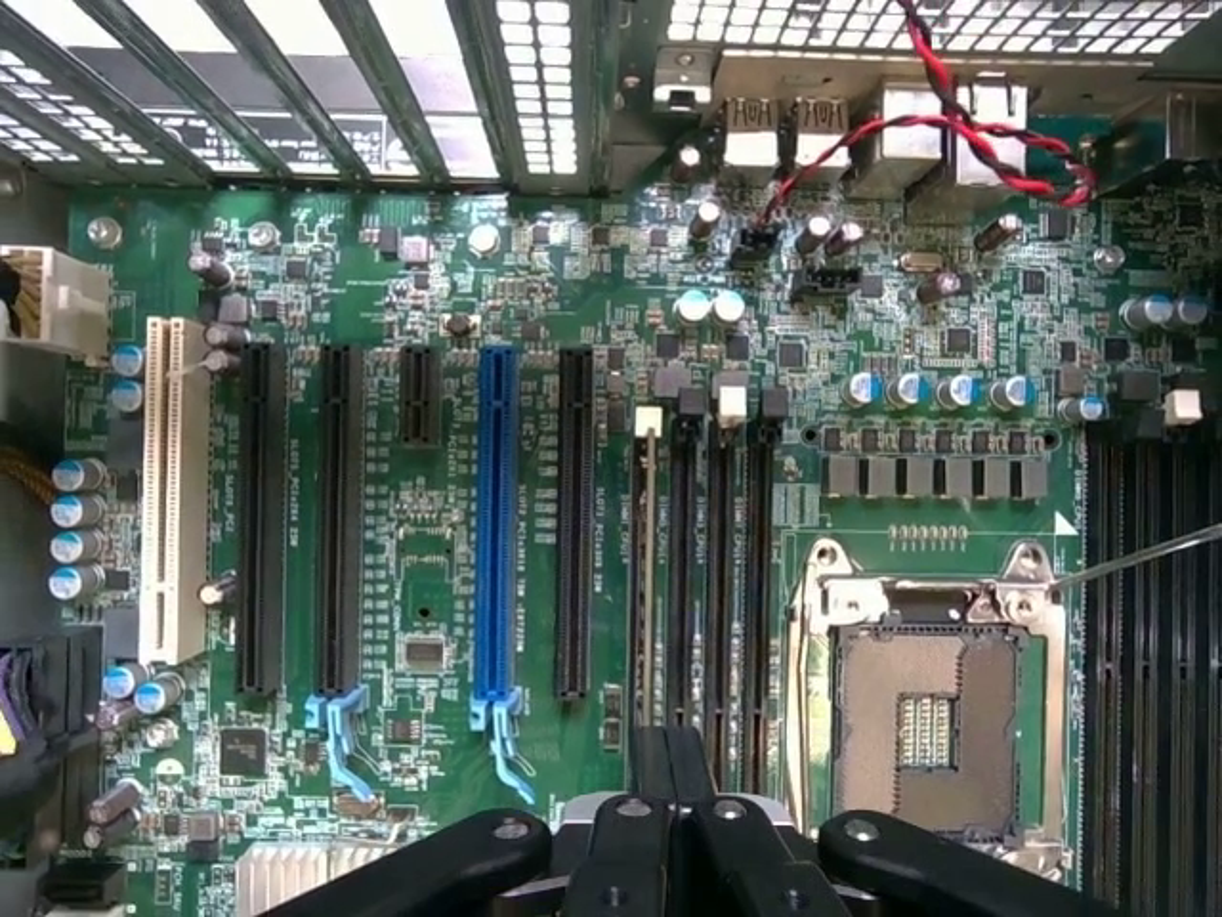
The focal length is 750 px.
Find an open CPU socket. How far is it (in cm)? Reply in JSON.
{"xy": [932, 715], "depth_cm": 20.3}
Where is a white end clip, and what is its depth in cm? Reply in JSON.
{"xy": [648, 415], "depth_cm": 18.3}
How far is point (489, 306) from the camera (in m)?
0.20
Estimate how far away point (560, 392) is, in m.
0.20
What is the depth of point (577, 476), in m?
0.20
